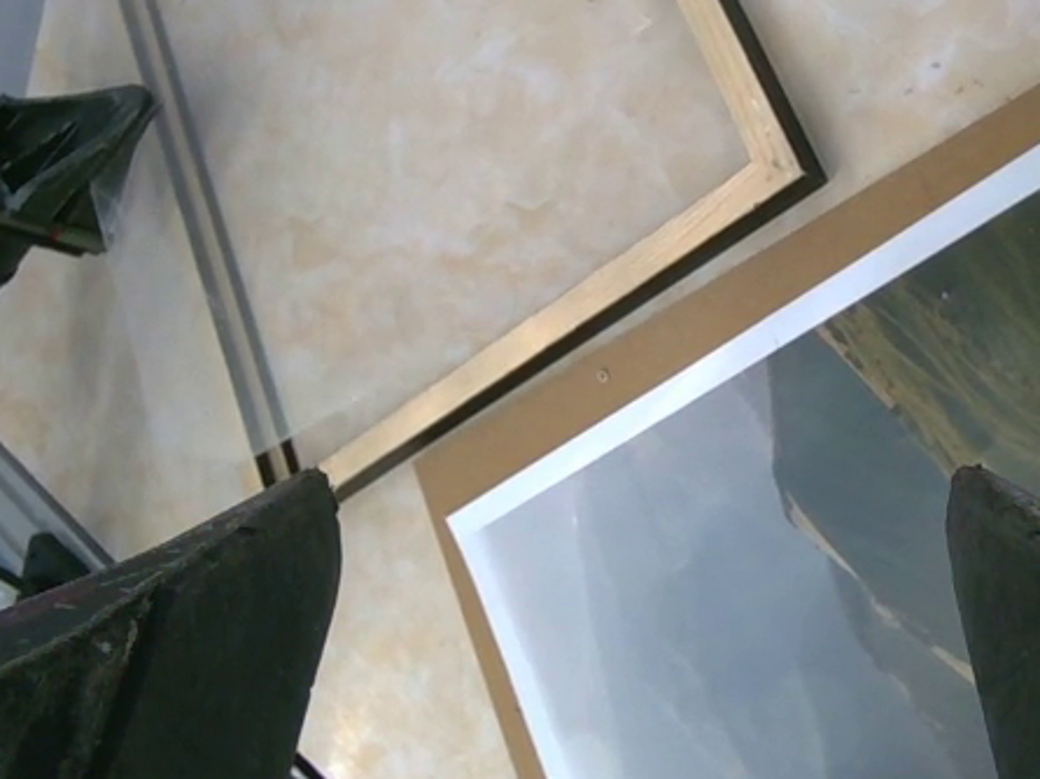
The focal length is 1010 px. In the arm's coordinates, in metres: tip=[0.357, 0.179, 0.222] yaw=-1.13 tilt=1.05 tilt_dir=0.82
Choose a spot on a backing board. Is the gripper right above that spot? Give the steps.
Backing board: at (849, 243)
Where the gripper would land: (997, 455)
Error right in the picture ≈ -0.048 m
Error up in the picture ≈ 0.071 m
Picture right, in the arm's axes = (cos(yaw), sin(yaw)) = (cos(-1.13), sin(-1.13)) = (0.427, -0.904)
Picture up, in the arm's axes = (-sin(yaw), cos(yaw)) = (0.904, 0.427)
Move = error right * picture right + error up * picture up = -0.048 * (0.427, -0.904) + 0.071 * (0.904, 0.427) = (0.044, 0.074) m
New position = tip + move = (0.357, 0.179) + (0.044, 0.074) = (0.401, 0.253) m
Distance to move = sqrt(0.044^2 + 0.074^2) = 0.086 m
Lined up (within 0.02 m)? 0.086 >= 0.02, so no
